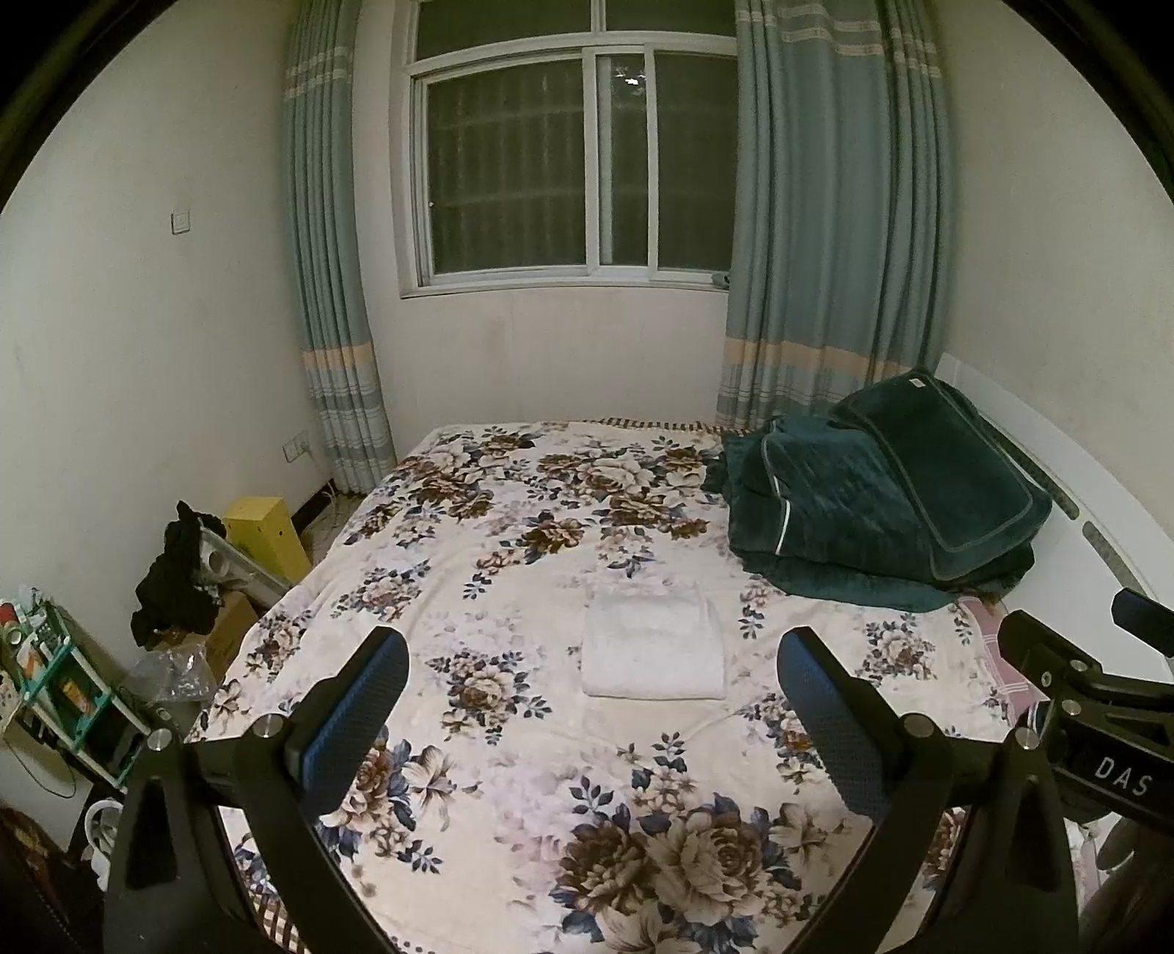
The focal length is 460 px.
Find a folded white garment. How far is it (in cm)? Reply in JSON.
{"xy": [654, 643], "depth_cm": 77.4}
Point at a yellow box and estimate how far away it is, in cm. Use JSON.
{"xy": [268, 536], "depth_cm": 130.7}
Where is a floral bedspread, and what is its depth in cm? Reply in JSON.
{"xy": [514, 771], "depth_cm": 56.4}
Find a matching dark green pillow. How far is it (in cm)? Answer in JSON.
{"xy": [947, 470], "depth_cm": 79.1}
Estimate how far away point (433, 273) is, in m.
1.608
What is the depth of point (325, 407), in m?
1.766
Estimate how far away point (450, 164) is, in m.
1.337
